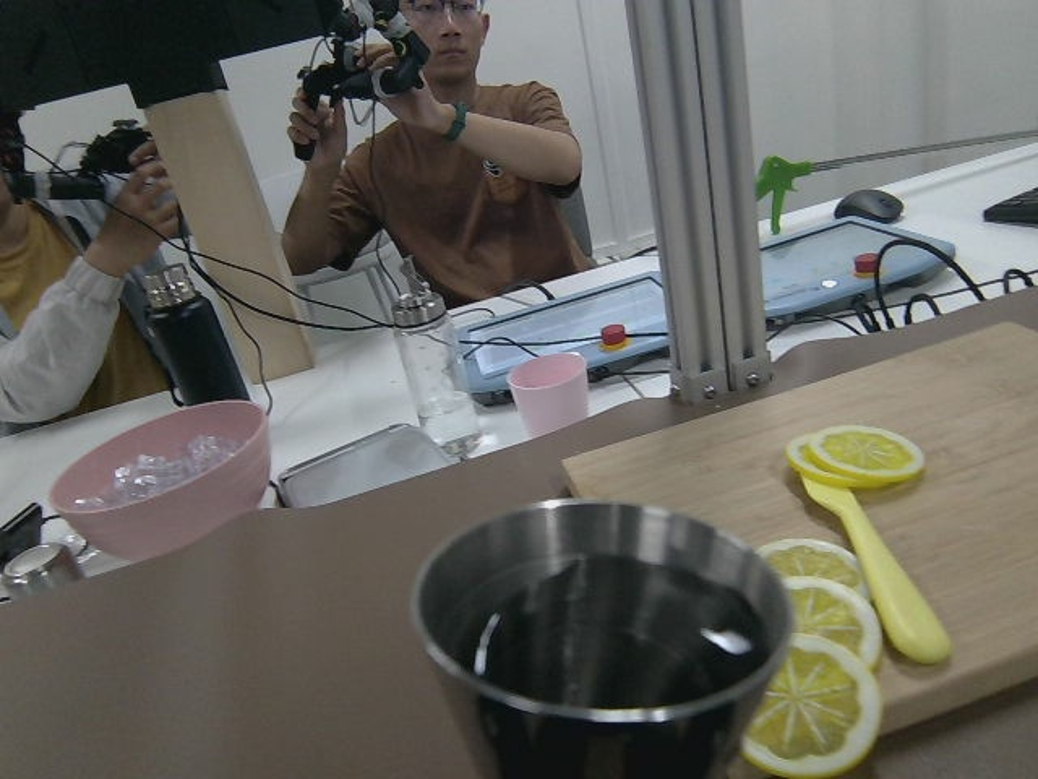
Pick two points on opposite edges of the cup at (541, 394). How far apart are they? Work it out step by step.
Real size ≈ 6.8 cm
Edge pixels: (516, 403), (585, 380)
Apparent size = sqrt((585 - 516)^2 + (403 - 380)^2) = 73 px
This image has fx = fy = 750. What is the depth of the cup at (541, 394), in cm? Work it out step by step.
Depth = focal length * real size / apparent size = 750 * 6.8 / 73 = 69.9 cm
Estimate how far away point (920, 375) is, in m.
0.48
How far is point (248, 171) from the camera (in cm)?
102.9
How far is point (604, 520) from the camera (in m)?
0.26
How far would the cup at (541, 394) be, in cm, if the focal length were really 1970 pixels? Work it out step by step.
Depth = focal length * real size / apparent size = 1970 * 6.8 / 73 = 183.5 cm
